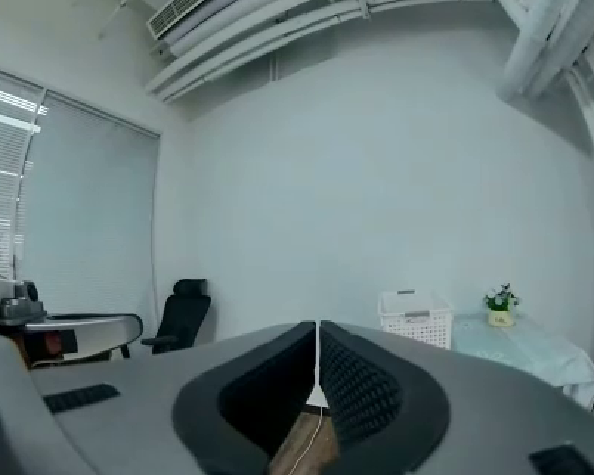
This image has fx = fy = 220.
Let me know how far beyond the basket at pixel 414,317 the point at 254,210 sits along the viewing direction. Answer in m. No need to be exact.
Approx. 1.0 m
How far from the camera would you say the point at 147,276 is, in m? No need to be exact.
Approx. 1.8 m
Please tell me the depth of the point at 405,81 as seen from the camera. Answer in m. No need to be exact.
Approx. 1.2 m
Determine whether the point at 345,71 is positioned at a distance of less than 3 m from the camera. (Y/N)
Y
Not the pixel distance, the real one: how far is the point at 405,81 from the basket at pixel 414,317, in m? No need to be exact.
Approx. 1.4 m
Given the point at 387,106 and the point at 113,158, return the one closer to the camera.
The point at 387,106
Looking at this photo, what's the depth of the point at 321,304, in m? No need to be exact.
Approx. 1.4 m
